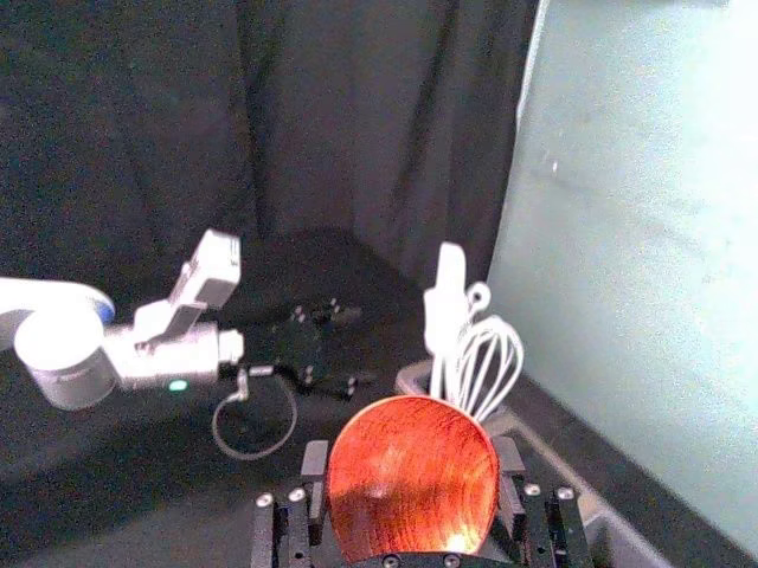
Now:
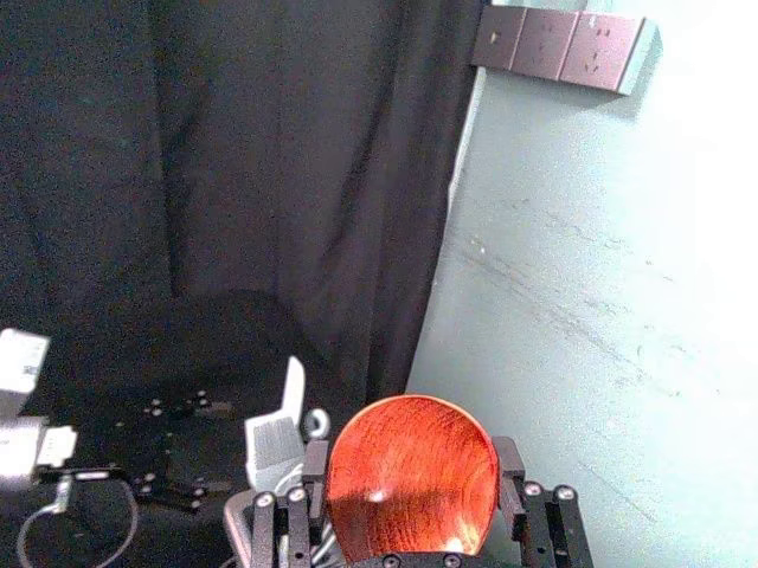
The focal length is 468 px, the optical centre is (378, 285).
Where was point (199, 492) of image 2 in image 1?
[352, 382]
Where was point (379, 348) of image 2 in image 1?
hidden
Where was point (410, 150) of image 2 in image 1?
[477, 71]
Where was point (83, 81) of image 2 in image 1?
[174, 28]
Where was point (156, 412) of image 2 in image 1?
[301, 318]
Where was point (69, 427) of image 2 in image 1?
[235, 331]
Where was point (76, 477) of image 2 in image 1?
[249, 372]
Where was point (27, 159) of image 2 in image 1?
[131, 111]
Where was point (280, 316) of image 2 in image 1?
[361, 247]
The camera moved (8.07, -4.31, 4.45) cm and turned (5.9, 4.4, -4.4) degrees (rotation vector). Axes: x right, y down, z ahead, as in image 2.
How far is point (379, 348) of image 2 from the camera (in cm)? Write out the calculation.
Same point in image 1: hidden, so can't triangulate
Estimated depth ~ 100.8 cm
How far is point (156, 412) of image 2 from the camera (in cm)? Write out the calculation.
Same point in image 1: (301, 318)
Lens distortion: small
Without the rotation = (301, 318) rotated by (-5.9, -4.4, 4.4) degrees = (258, 360)
Parallax in x = 258 - 156 = 102 px
Pixels from centre = 258 - 378 = -120 px
Depth = (focal length * move right - pixels from centre * move ahead) / parallax = (468 * 8.07 - (-120) * 4.45) / 102 = (3776.76 - (-534)) / 102 = 4310.76 / 102 = 42.3 cm
